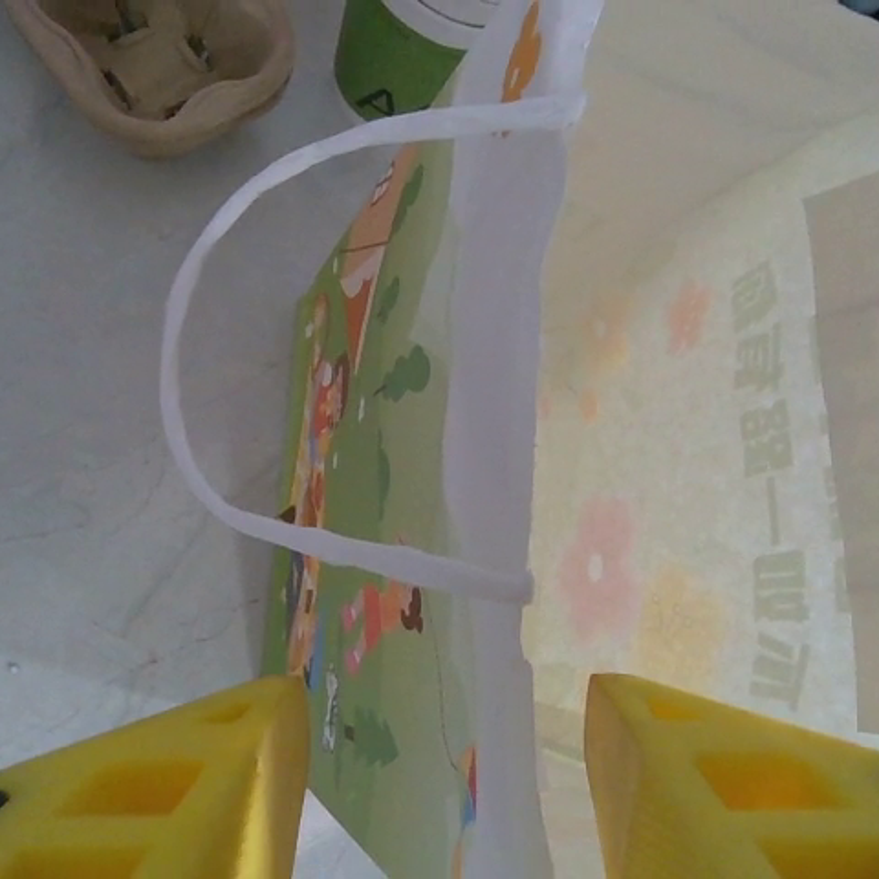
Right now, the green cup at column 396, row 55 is thirty-two centimetres from the gripper tips.
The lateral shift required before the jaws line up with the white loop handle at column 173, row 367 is twelve centimetres to the left.
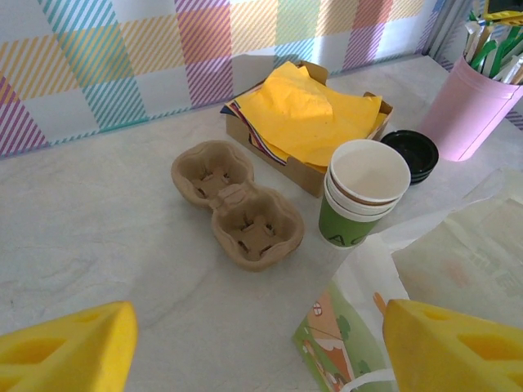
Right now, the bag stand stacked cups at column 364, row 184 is twenty-eight centimetres from the gripper tips.
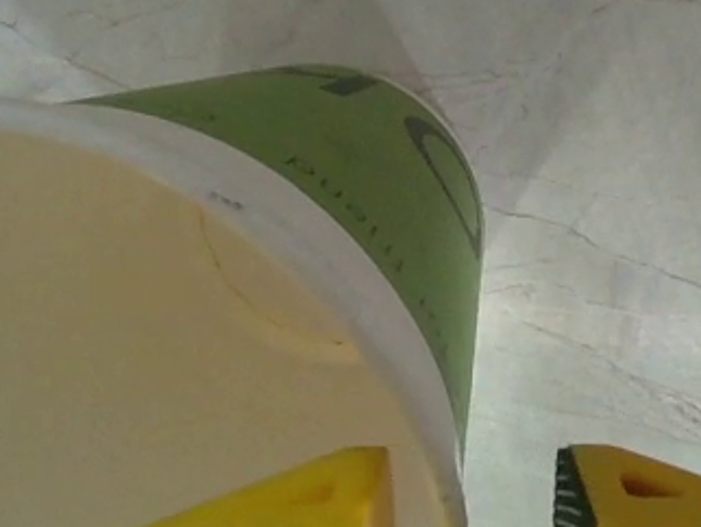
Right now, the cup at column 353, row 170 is four centimetres from the gripper tips.
